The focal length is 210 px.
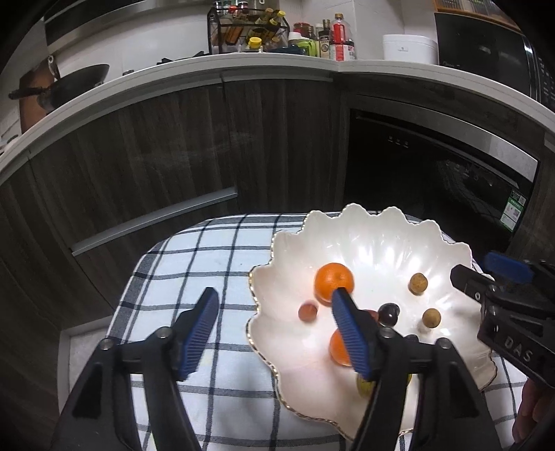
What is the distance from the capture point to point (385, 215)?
0.274 meters

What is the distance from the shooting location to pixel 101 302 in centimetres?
57.5

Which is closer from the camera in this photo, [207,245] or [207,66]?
[207,245]

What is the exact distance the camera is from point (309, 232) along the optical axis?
26.8 centimetres

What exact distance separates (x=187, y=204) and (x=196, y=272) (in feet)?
1.148

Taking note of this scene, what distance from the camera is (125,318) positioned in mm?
216

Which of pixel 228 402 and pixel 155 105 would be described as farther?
pixel 155 105

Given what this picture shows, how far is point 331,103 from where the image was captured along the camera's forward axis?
59.3cm

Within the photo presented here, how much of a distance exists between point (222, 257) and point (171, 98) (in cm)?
41.6

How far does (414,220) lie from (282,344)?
351mm

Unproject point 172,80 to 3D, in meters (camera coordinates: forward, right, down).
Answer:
(0.368, -0.248, -0.376)

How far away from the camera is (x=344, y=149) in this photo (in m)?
0.689

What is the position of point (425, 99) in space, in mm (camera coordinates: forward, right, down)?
(342, 369, -334)

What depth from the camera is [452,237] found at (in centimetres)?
42.2

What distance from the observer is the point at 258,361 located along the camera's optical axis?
0.626ft

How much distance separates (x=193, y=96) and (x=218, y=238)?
37.3 centimetres

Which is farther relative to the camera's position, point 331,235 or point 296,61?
point 296,61

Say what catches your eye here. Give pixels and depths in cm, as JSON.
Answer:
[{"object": "small red fruit", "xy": [307, 312], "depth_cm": 21.2}, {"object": "checked cloth", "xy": [208, 249], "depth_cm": 32.6}]
